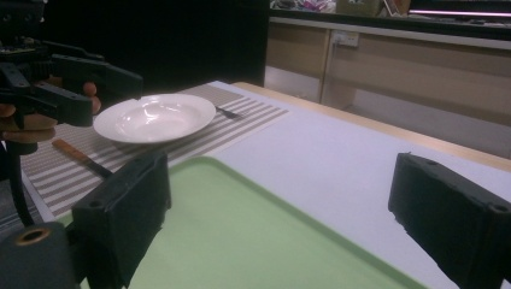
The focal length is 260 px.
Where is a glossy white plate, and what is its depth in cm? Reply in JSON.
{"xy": [158, 118], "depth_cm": 52.5}
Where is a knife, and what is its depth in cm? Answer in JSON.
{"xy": [60, 145], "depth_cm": 44.5}
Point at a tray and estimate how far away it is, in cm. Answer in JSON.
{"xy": [236, 241], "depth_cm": 28.3}
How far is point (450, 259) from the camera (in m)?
0.07
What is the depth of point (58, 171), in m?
0.39
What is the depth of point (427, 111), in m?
1.07
